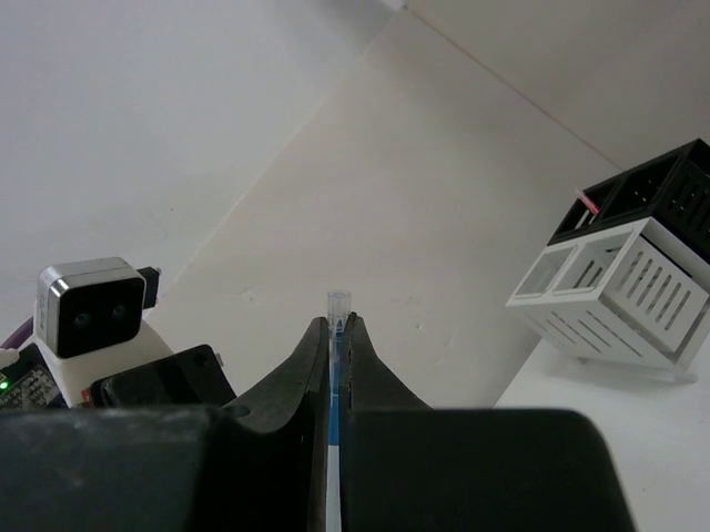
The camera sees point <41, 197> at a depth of 72 centimetres.
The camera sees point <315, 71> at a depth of 79 centimetres.
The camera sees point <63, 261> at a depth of 72 centimetres.
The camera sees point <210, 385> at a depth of 22 centimetres.
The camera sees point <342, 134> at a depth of 78 centimetres.
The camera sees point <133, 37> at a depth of 76 centimetres.
